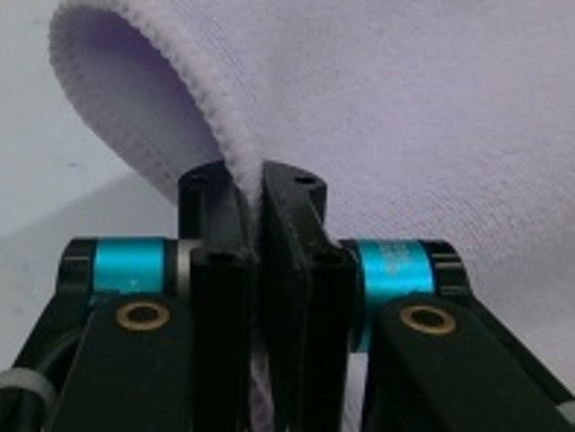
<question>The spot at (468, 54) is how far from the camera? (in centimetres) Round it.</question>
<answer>20 cm</answer>
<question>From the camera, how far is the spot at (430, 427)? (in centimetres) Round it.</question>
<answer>6 cm</answer>
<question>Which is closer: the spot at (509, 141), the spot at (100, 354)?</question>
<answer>The spot at (100, 354)</answer>
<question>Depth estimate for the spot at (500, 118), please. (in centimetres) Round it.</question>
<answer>19 cm</answer>
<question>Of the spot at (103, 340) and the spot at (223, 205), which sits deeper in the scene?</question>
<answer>The spot at (223, 205)</answer>
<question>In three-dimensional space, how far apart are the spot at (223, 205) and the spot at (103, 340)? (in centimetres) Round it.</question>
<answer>4 cm</answer>
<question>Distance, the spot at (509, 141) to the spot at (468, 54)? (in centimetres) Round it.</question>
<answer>3 cm</answer>
